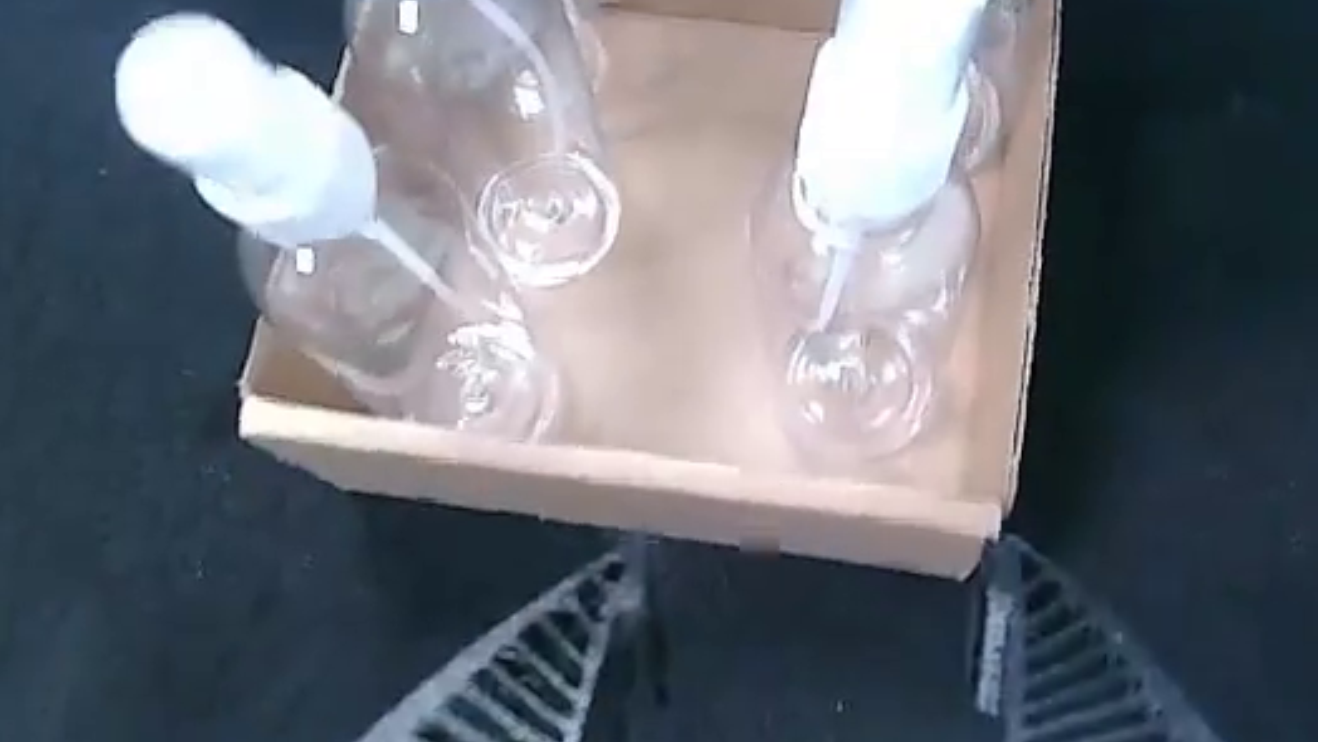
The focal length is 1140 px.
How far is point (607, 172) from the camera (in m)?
0.295
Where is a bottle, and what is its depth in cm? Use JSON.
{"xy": [353, 240], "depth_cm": 19.2}
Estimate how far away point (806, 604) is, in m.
0.260
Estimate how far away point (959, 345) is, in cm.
27.1
